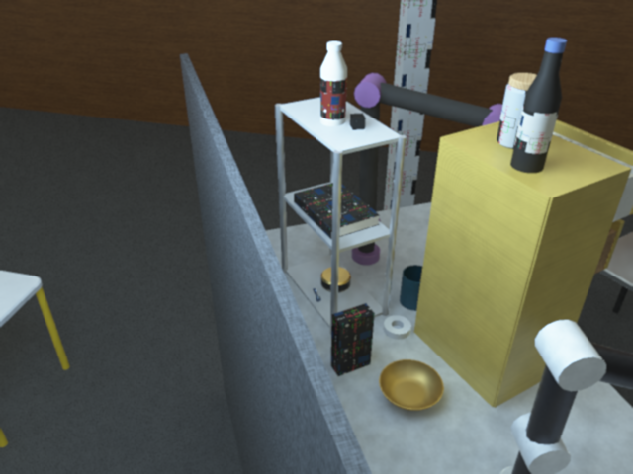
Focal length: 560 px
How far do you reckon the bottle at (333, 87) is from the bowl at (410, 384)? The distance is about 2.3 feet.
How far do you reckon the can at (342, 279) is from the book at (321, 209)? The distance is about 0.8 feet.
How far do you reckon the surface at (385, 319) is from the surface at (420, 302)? The distance is about 0.5 feet.
